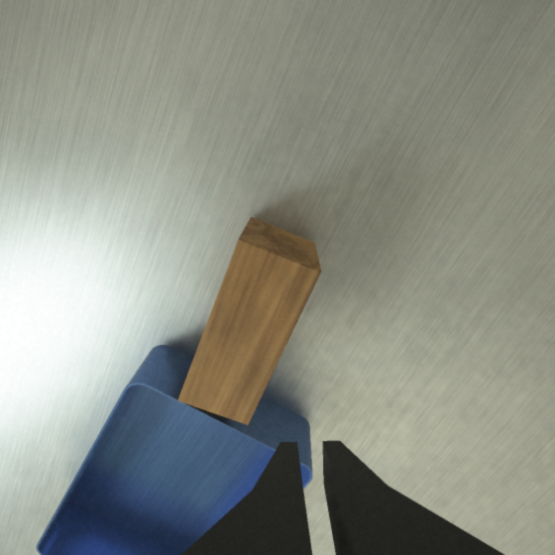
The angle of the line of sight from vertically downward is 20°.
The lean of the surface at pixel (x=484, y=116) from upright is 90°.
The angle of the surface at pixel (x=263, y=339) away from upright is 90°.
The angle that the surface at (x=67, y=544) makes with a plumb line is 0°.
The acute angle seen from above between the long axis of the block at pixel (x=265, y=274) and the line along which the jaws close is 66°.
